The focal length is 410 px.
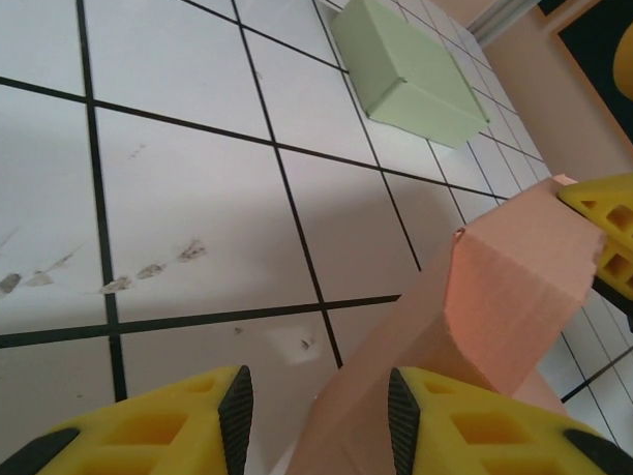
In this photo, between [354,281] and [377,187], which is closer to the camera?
[354,281]

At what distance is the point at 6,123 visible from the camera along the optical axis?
0.15m

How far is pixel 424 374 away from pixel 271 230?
0.445 feet

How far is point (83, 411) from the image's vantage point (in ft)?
0.41

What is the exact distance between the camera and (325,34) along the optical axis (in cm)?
35.5

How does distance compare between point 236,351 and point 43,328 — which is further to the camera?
point 236,351

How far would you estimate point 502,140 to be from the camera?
572 mm

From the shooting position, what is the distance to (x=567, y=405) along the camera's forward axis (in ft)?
1.08

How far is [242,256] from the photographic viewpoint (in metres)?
0.19

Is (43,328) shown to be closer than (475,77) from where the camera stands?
Yes

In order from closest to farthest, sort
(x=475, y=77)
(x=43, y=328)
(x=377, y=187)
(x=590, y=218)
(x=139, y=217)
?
(x=43, y=328)
(x=139, y=217)
(x=590, y=218)
(x=377, y=187)
(x=475, y=77)

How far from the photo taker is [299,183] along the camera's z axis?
240 millimetres

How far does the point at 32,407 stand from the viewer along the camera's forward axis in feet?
0.38

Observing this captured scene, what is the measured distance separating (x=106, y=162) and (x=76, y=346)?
7.5 centimetres

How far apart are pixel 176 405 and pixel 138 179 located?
0.12 meters

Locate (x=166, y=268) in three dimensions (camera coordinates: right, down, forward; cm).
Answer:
(-6.0, 1.2, 16.2)

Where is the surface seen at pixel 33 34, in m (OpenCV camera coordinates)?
(-0.120, -0.086, 0.171)

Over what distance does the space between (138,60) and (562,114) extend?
743mm

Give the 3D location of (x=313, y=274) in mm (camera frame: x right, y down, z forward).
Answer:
(-1, 19, 214)

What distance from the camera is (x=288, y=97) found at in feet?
0.90

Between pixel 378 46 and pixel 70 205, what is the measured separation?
26.3 cm

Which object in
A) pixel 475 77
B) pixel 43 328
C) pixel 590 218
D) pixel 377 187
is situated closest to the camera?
pixel 43 328
